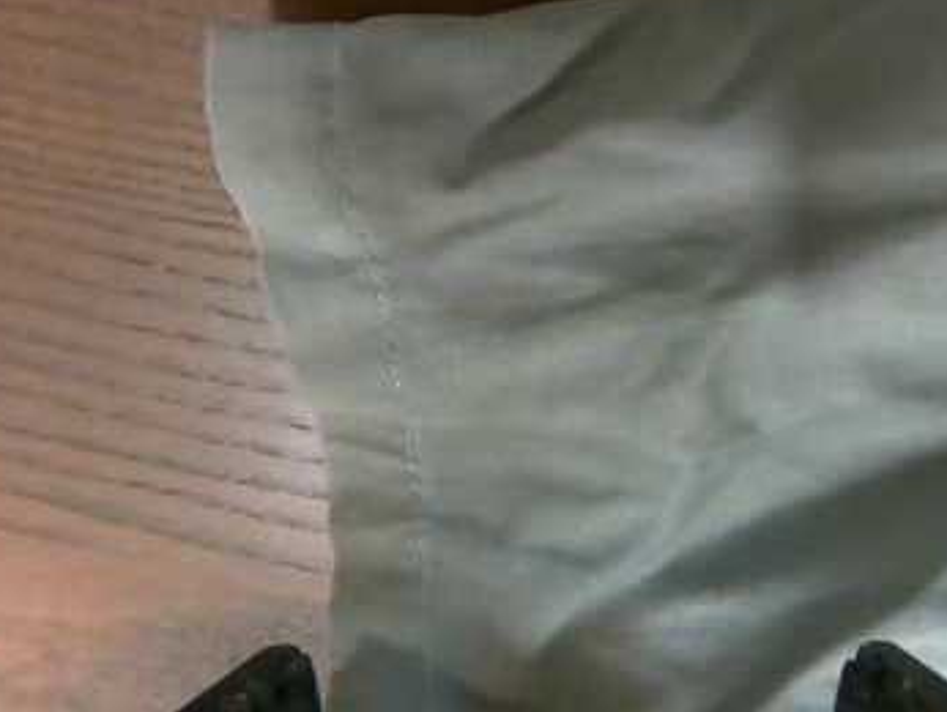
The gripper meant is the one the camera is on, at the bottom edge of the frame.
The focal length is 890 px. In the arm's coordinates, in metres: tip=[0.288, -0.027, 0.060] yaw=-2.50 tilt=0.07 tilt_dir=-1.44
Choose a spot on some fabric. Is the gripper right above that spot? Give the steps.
Fabric: pixel (863, 297)
Spot straight below the gripper: (565, 413)
Error right in the picture ≈ 0.050 m
Error up in the picture ≈ 0.024 m
Picture right, in the arm's axes = (cos(yaw), sin(yaw)) = (cos(-2.50), sin(-2.50)) = (-0.801, -0.598)
Picture up, in the arm's axes = (-sin(yaw), cos(yaw)) = (0.598, -0.801)
Move = error right × picture right + error up × picture up = 0.050 × (-0.801, -0.598) + 0.024 × (0.598, -0.801) = (-0.026, -0.049) m
Target = tip + move = (0.288, -0.027) + (-0.026, -0.049) = (0.262, -0.076) m
Distance to move = √((-0.026)² + (-0.049)²) = 0.055 m
Lined up (within 0.02 m)? 0.055 ≥ 0.02, so no
